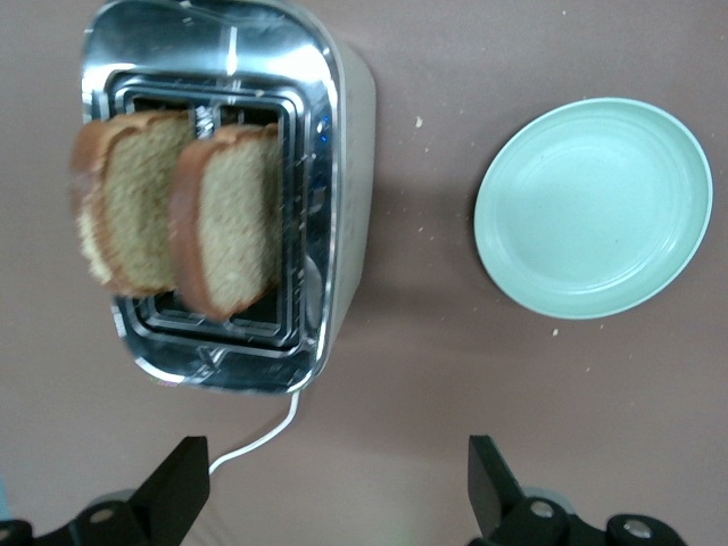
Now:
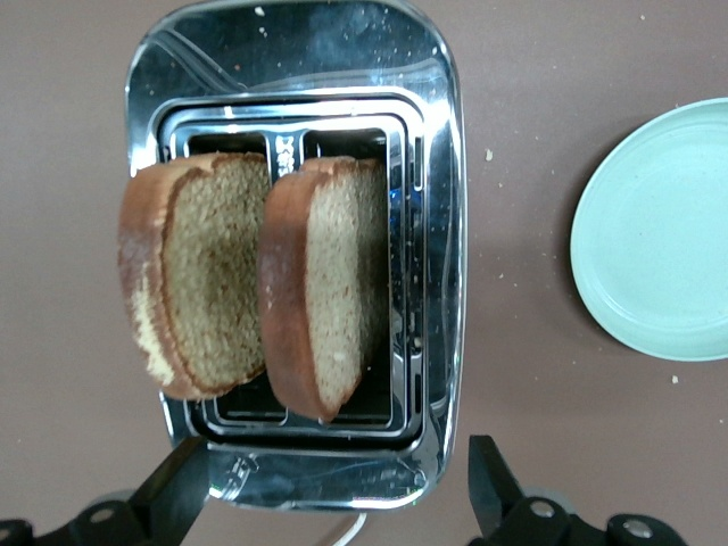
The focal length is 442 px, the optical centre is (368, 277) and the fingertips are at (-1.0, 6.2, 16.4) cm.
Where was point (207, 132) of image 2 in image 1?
[147, 94]
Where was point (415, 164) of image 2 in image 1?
[301, 139]
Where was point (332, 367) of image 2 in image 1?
[226, 284]
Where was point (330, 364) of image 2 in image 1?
[224, 281]
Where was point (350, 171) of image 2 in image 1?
[256, 138]
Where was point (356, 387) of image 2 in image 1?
[255, 301]
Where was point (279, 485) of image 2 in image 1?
[197, 367]
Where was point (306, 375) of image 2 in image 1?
[198, 286]
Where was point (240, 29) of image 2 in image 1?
[169, 17]
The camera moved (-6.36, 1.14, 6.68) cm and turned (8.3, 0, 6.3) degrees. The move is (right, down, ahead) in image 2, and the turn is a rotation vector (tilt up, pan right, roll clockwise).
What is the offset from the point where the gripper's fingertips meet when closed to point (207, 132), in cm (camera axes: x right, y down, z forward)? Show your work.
Match in image 1: (147, 94)
Lens distortion: small
With the camera's turn undone = (147, 94) rotated by (-8.3, 0, -6.3) degrees = (142, 189)
Disparity in x = 142 - 207 = -65 px
Pixels from centre = 142 - 368 = -226 px
Depth = (focal length * move right - pixels from centre * move ahead) / disparity = (442 * (-6.36) - (-226) * 6.68) / (-65) = (-2811.12 - (-1509.68)) / (-65) = -1301.44 / (-65) = 20.0 cm
Right of the camera = (x - centre x) * depth / focal length = (207 - 368) * 20.0 / 442 = -7.3 cm
Down from the camera = (y - centre y) * depth / focal length = (132 - 277) * 20.0 / 442 = -6.6 cm
Offset = (right, down, depth) - fingertips = (-7.3, -6.6, 20.0) - (-1.0, 6.2, 16.4) = (-6.3, -12.8, 3.6) cm
Between the fingers? no
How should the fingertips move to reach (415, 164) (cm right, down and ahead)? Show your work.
Match in image 1: (301, 139)
Lens distortion: small
With the camera's turn undone = (301, 139) rotated by (-8.3, 0, -6.3) degrees = (292, 214)
Disparity in x = 292 - 415 = -123 px
Pixels from centre = 292 - 368 = -76 px
Depth = (focal length * move right - pixels from centre * move ahead) / disparity = (442 * (-6.36) - (-76) * 6.68) / (-123) = (-2811.12 - (-507.68)) / (-123) = -2303.44 / (-123) = 18.7 cm
Right of the camera = (x - centre x) * depth / focal length = (415 - 368) * 18.7 / 442 = 2.0 cm
Down from the camera = (y - centre y) * depth / focal length = (164 - 277) * 18.7 / 442 = -4.8 cm
Offset = (right, down, depth) - fingertips = (2.0, -4.8, 18.7) - (-1.0, 6.2, 16.4) = (3.0, -11.0, 2.3) cm
Between the fingers? no
